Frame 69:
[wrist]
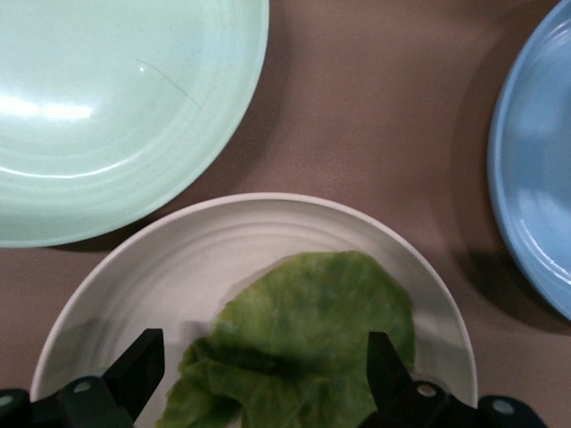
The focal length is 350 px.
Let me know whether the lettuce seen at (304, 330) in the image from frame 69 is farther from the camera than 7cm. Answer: Yes
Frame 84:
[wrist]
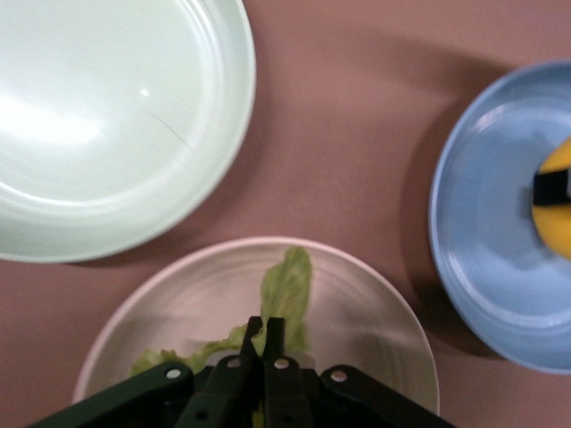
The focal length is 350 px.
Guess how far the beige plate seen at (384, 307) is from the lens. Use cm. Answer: Roughly 20.9cm from the viewpoint.
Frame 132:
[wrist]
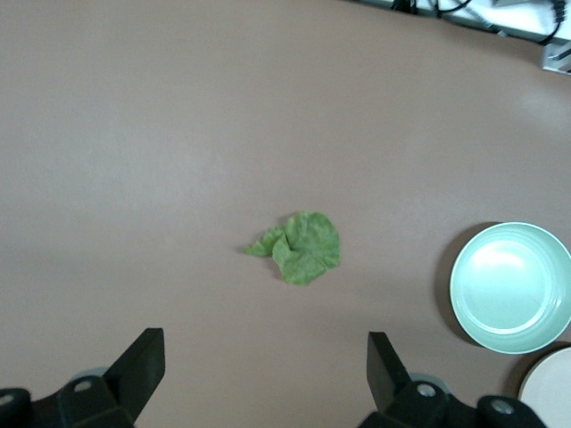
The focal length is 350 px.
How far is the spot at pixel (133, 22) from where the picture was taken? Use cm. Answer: I'd estimate 52.2cm.
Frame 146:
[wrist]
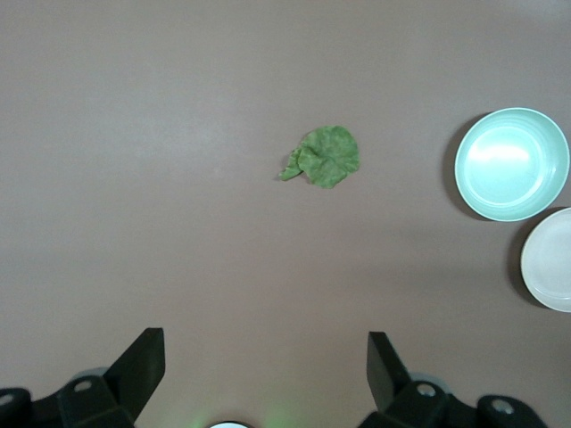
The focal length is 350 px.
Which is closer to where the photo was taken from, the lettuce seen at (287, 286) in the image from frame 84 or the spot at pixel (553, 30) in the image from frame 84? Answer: The lettuce seen at (287, 286) in the image from frame 84, it seems.
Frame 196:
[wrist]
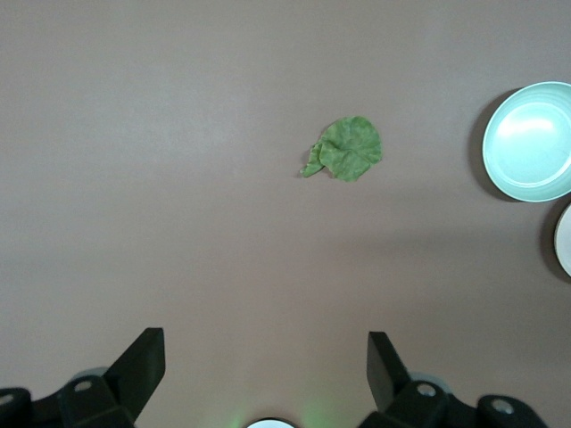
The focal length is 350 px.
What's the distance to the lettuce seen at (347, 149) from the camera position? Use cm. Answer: Approximately 60.2cm.
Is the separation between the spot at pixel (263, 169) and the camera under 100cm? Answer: Yes
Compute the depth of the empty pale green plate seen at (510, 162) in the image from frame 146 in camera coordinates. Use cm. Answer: That's 61.9cm.
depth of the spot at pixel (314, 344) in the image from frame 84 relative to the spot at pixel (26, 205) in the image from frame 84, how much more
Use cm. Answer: Just about 3.2cm.
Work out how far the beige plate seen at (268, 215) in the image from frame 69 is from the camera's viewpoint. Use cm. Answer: Maybe 15.3cm.
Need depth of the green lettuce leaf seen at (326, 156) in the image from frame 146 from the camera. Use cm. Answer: About 62.2cm.
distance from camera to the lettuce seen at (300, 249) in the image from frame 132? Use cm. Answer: Approximately 51.9cm.
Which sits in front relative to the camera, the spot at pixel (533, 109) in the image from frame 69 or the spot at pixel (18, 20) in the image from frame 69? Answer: Closer: the spot at pixel (18, 20) in the image from frame 69
